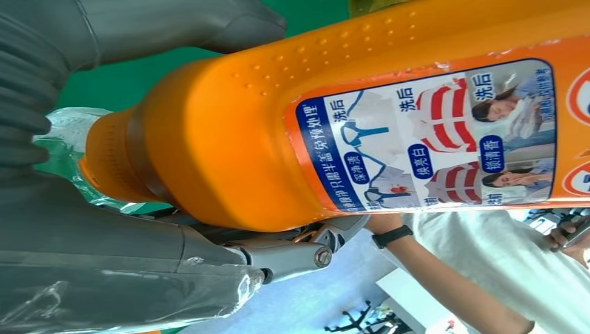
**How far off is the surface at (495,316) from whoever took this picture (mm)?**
about 471 mm

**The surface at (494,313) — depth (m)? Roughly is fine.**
about 0.47 m

